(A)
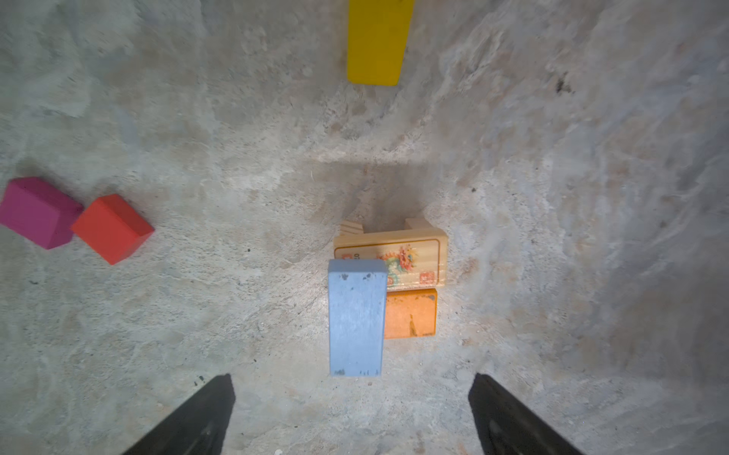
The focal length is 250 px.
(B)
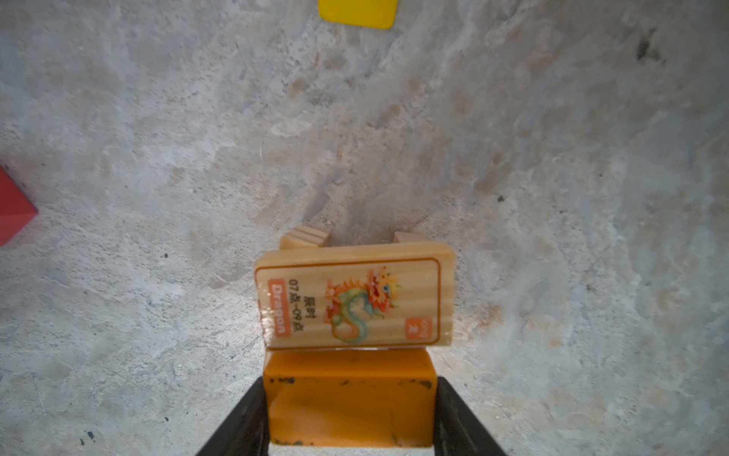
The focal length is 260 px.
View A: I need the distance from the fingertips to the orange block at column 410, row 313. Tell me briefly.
roughly 6.4 centimeters
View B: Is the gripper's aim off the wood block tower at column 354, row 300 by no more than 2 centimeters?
no
